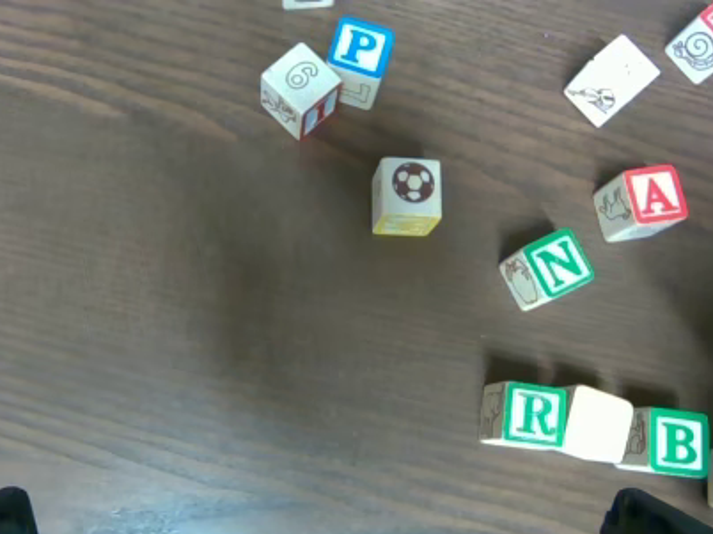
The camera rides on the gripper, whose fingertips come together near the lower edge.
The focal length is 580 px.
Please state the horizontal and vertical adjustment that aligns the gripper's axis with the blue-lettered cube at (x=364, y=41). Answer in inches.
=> 1.0 in to the right and 2.8 in up
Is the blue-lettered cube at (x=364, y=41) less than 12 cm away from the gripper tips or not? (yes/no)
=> no
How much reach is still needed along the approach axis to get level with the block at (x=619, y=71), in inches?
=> 10.4 in
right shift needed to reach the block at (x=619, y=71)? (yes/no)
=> yes
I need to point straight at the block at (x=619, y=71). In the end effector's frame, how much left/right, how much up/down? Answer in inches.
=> 6.5 in to the right and 2.2 in up
